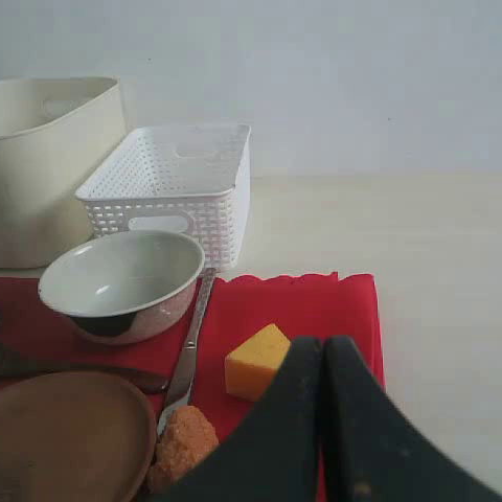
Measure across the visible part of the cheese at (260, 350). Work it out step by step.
True size ≈ 5.5 cm
Edges: (231, 394), (277, 326)
Size in pixels = √((277 − 231)² + (394 − 326)²) = 82 px
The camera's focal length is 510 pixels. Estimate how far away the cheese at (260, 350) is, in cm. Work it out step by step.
Distance = focal length × true size ÷ size in pixels = 510 × 5.5 ÷ 82 = 34.2 cm
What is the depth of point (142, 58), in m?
0.64
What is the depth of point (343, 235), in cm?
56.4
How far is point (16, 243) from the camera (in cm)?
50.9
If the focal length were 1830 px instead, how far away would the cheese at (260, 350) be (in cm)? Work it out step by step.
Distance = focal length × true size ÷ size in pixels = 1830 × 5.5 ÷ 82 = 122.7 cm
